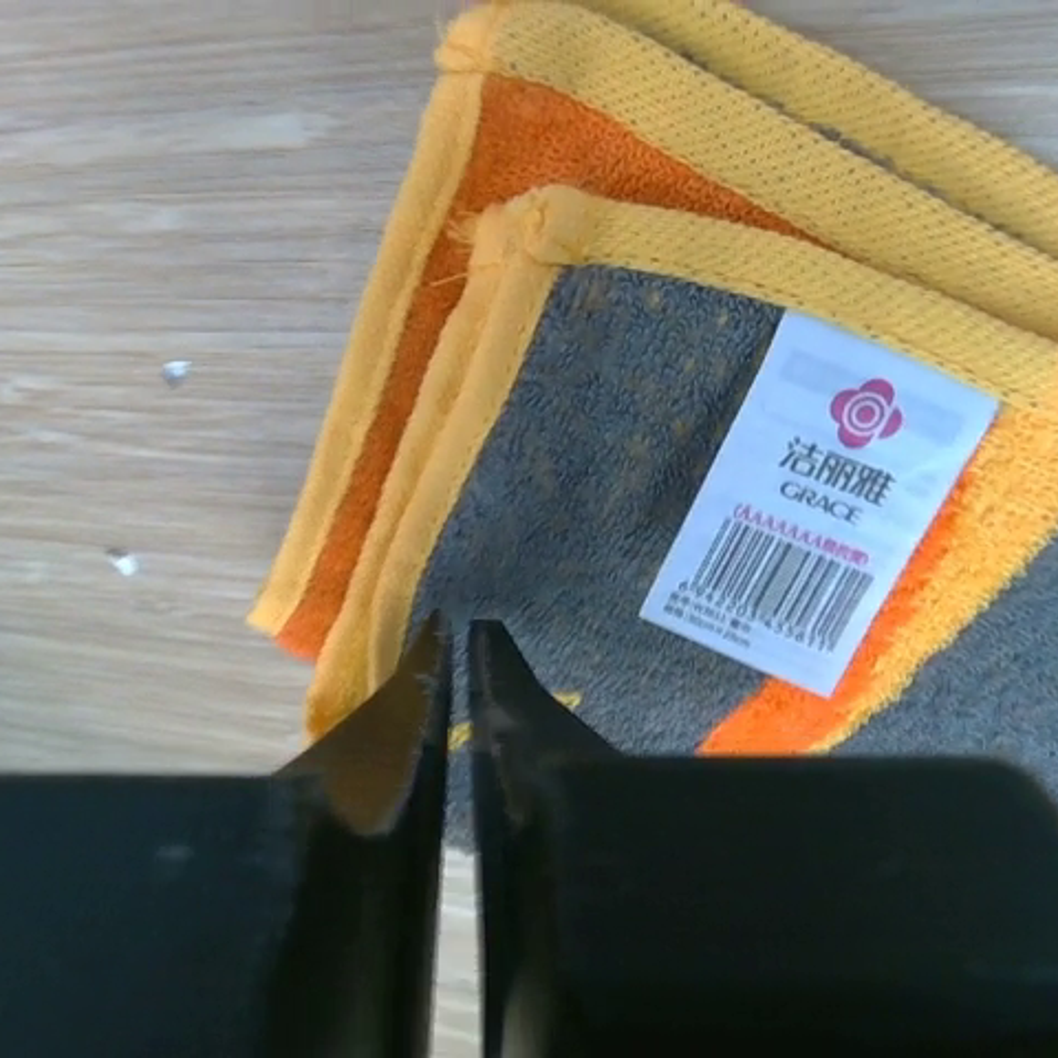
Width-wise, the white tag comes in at 3 cm.
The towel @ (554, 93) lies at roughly 11 cm from the camera.
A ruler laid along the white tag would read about 5 cm.
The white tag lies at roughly 12 cm from the camera.
